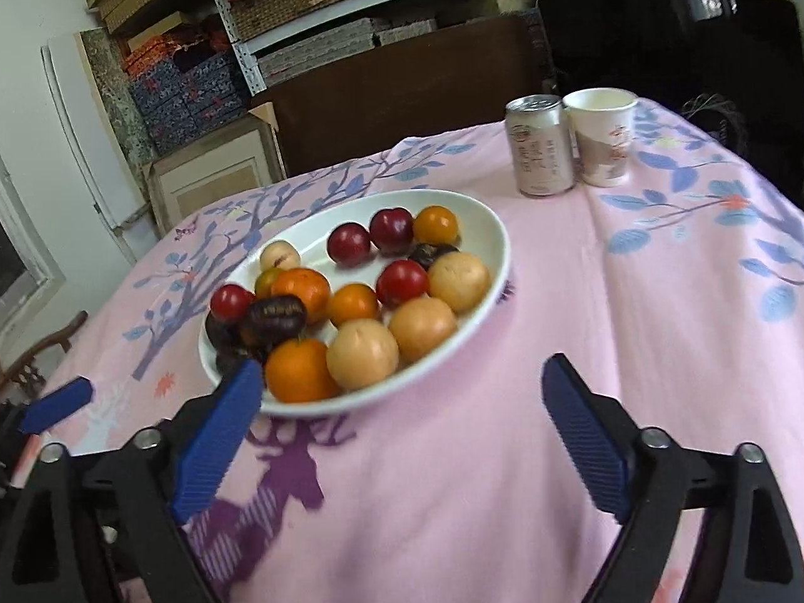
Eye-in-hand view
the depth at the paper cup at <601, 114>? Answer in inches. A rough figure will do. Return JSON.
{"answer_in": 11}
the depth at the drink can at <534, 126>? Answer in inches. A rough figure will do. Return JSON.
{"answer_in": 13}
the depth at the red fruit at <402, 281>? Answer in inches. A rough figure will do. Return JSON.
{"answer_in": 10}
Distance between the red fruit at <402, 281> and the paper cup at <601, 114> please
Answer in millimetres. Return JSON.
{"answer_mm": 228}
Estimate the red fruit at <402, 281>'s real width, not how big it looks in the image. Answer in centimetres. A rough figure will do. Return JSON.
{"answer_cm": 3}
